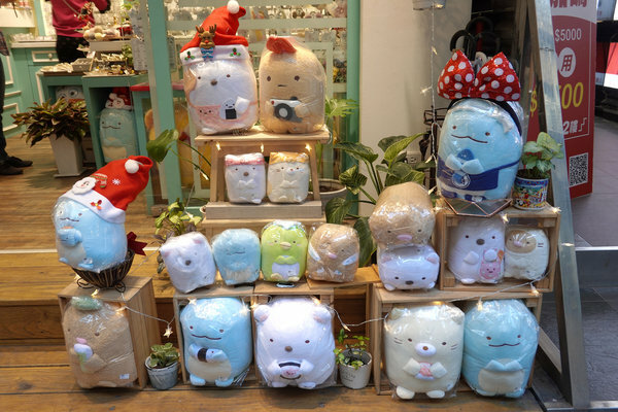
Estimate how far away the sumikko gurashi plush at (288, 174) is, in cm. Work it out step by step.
Edges: (288, 152), (288, 203)
True size: about 19.7 cm
Apparent size = 203 - 152 = 51 px
Focal length: about 530 px
Depth = focal length * true size / apparent size = 530 * 19.7 / 51 = 204.7 cm
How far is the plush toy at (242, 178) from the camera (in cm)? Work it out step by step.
Edges: (245, 153), (245, 203)
True size: about 17.3 cm
Apparent size = 203 - 153 = 50 px
Depth = focal length * true size / apparent size = 530 * 17.3 / 50 = 183.4 cm
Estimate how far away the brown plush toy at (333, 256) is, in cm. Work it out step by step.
Edges: (333, 223), (333, 282)
True size: about 17.5 cm
Apparent size = 282 - 223 = 59 px
Depth = focal length * true size / apparent size = 530 * 17.5 / 59 = 157.2 cm
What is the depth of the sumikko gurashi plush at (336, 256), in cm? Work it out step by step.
Edges: (333, 223), (333, 282)
True size: about 17.5 cm
Apparent size = 282 - 223 = 59 px
Depth = focal length * true size / apparent size = 530 * 17.5 / 59 = 157.2 cm
